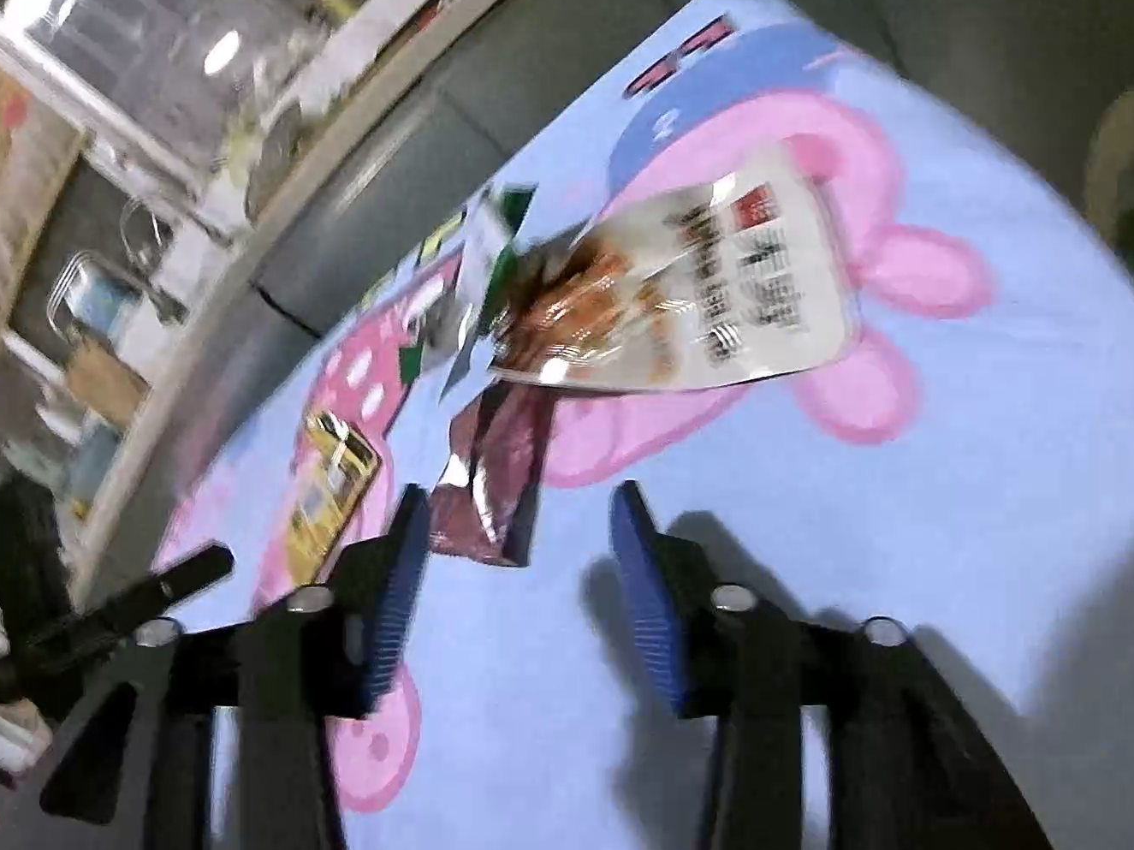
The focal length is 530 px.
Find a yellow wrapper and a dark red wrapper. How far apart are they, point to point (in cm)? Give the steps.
Yellow wrapper: pixel (329, 487), depth ≈ 30.1 cm
Dark red wrapper: pixel (495, 480), depth ≈ 18.2 cm
Offset across the image ≈ 11.1 cm
Depth offset = 30.1 - 18.2 = 11.9 cm
Distance = √(offset across the image² + depth offset²) = √(11.1² + 11.9²) = 16.3 cm
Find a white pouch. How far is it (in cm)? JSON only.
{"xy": [717, 290], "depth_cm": 15.4}
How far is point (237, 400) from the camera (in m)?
0.78
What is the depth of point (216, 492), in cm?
55.9
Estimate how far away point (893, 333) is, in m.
0.11
